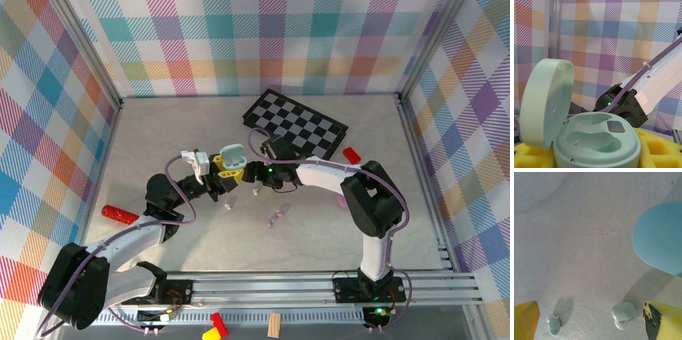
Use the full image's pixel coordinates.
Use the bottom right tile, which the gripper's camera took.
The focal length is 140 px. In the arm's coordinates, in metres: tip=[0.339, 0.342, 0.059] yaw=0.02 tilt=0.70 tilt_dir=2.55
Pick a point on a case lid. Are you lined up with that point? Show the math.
Case lid: pixel (669, 238)
Spot straight below the gripper: (618, 290)
Offset right in the picture ≈ 0.043 m
Offset up in the picture ≈ 0.045 m
Picture right, in the arm's axes = (cos(yaw), sin(yaw)) = (cos(0.02), sin(0.02)) = (1.000, 0.020)
Picture up, in the arm's axes = (-sin(yaw), cos(yaw)) = (-0.020, 1.000)
Move = offset right · picture right + offset up · picture up = 0.043 · (1.000, 0.020) + 0.045 · (-0.020, 1.000) = (0.042, 0.046) m
Goal = tip + move = (0.339, 0.342) + (0.042, 0.046) = (0.381, 0.388) m
Distance to move = √(0.042² + 0.046²) = 0.062 m
Lined up (within 0.02 m)? 0.062 ≥ 0.02, so no
